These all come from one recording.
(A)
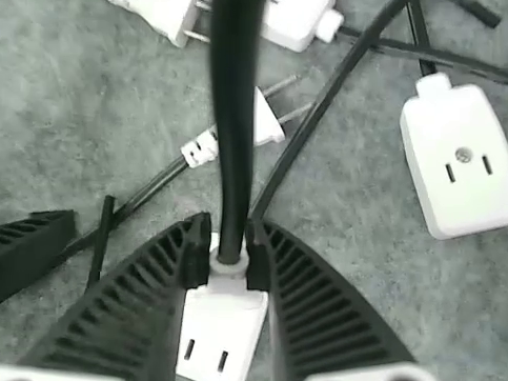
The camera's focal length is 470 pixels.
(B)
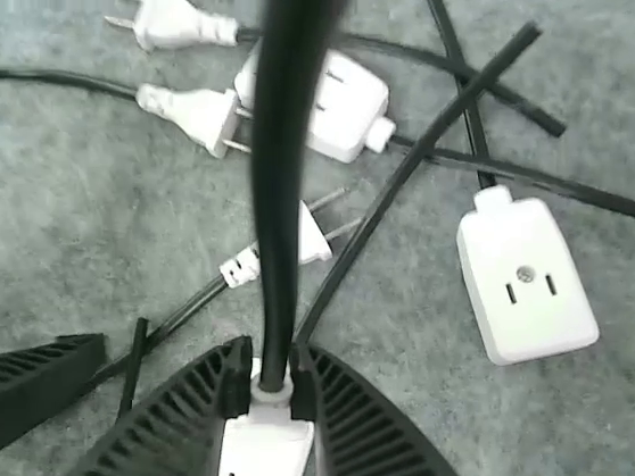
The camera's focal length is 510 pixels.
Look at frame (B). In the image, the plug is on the right.
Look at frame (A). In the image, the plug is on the right.
